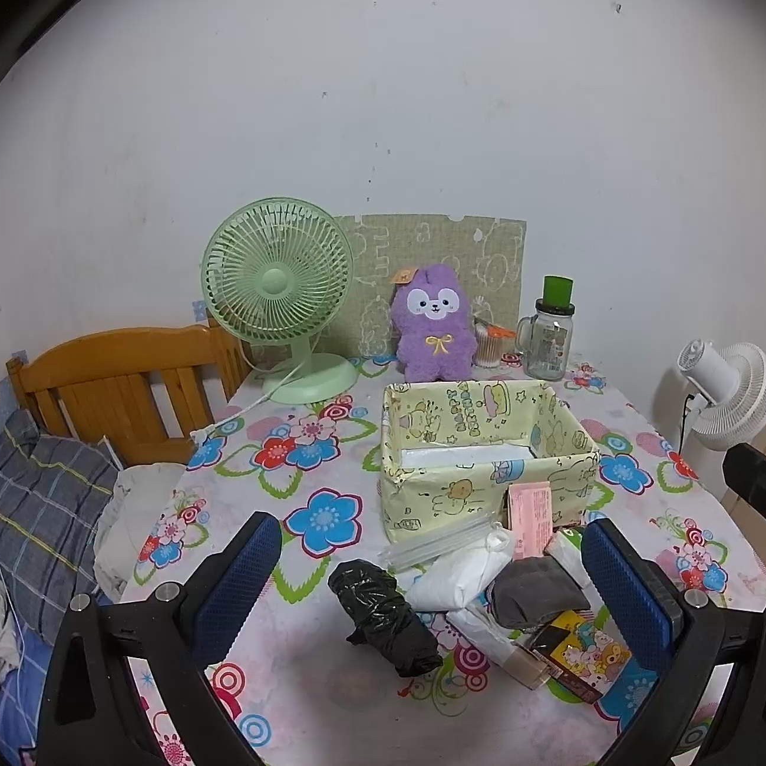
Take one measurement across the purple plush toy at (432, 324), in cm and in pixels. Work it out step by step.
True span ≈ 12.7 cm
Opposite edges: (399, 330), (470, 318)
Span in pixels = √((470 - 399)² + (330 - 318)²) = 72 px
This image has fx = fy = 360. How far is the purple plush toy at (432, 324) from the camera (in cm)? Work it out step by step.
Depth = focal length × true span / span in pixels = 360 × 12.7 / 72 = 63.5 cm
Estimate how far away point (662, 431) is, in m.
0.925
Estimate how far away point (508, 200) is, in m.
0.595
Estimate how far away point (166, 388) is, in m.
0.677
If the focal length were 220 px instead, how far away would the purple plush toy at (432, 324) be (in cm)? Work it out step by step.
Depth = focal length × true span / span in pixels = 220 × 12.7 / 72 = 38.8 cm
